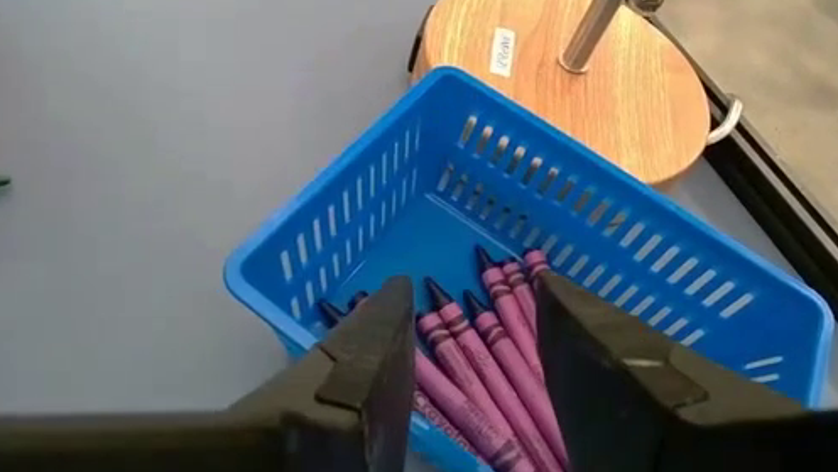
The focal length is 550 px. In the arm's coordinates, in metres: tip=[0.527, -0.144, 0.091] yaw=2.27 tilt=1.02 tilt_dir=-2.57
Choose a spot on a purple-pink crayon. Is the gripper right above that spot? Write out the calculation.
Purple-pink crayon: at (502, 298)
Spot straight below the gripper: (397, 433)
Error right in the picture ≈ 0.036 m
Error up in the picture ≈ 0.046 m
Picture right, in the arm's axes = (cos(yaw), sin(yaw)) = (cos(2.27), sin(2.27)) = (-0.644, 0.765)
Picture up, in the arm's axes = (-sin(yaw), cos(yaw)) = (-0.765, -0.644)
Move = error right * picture right + error up * picture up = 0.036 * (-0.644, 0.765) + 0.046 * (-0.765, -0.644) = (-0.058, -0.002) m
New position = tip + move = (0.527, -0.144) + (-0.058, -0.002) = (0.469, -0.146) m
Distance to move = sqrt((-0.058)^2 + (-0.002)^2) = 0.058 m
Lined up (within 0.02 m)? 0.058 >= 0.02, so no
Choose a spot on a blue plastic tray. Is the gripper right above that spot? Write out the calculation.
Blue plastic tray: at (462, 175)
Spot straight below the gripper: (397, 433)
Error right in the picture ≈ 0.020 m
Error up in the picture ≈ 0.093 m
Picture right, in the arm's axes = (cos(yaw), sin(yaw)) = (cos(2.27), sin(2.27)) = (-0.644, 0.765)
Picture up, in the arm's axes = (-sin(yaw), cos(yaw)) = (-0.765, -0.644)
Move = error right * picture right + error up * picture up = 0.020 * (-0.644, 0.765) + 0.093 * (-0.765, -0.644) = (-0.084, -0.045) m
New position = tip + move = (0.527, -0.144) + (-0.084, -0.045) = (0.443, -0.189) m
Distance to move = sqrt((-0.084)^2 + (-0.045)^2) = 0.095 m
Lined up (within 0.02 m)? 0.095 >= 0.02, so no
